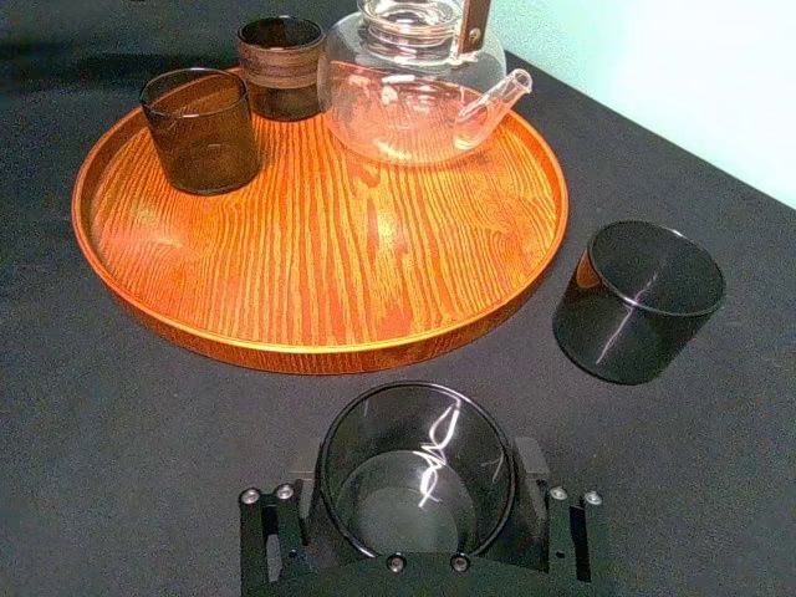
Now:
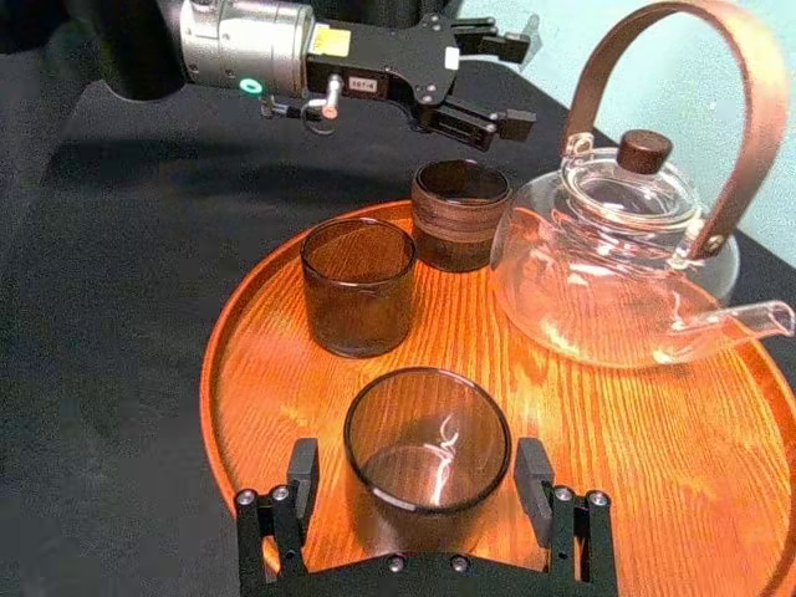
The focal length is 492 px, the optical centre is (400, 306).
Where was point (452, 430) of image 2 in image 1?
moved
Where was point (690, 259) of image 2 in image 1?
[462, 53]
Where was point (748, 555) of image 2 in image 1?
[527, 258]
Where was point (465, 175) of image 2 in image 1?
[282, 28]
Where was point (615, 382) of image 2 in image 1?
[432, 175]
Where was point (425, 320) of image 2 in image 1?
[273, 158]
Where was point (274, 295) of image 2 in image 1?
[127, 160]
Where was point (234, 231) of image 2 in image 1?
[69, 118]
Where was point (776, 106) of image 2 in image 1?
out of view
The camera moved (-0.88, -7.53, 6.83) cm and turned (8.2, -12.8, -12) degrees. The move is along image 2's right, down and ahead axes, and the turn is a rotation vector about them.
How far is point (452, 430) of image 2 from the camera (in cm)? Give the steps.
Match in image 1: it moved, so can't triangulate
Estimated depth ~ 23.3 cm
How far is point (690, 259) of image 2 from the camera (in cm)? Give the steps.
Match in image 1: (462, 53)
Lens distortion: small
Without the rotation = (462, 53) rotated by (-8.2, 12.8, 12) degrees = (617, 153)
Shift in y = 153 - 259 = -106 px
Pixels from centre = 153 - 306 = -153 px
Depth = (focal length * move down - pixels from centre * move ahead) / shift = (492 * (-7.53) - (-153) * 6.83) / (-106) = (-3704.76 - (-1044.99)) / (-106) = -2659.77 / (-106) = 25.1 cm
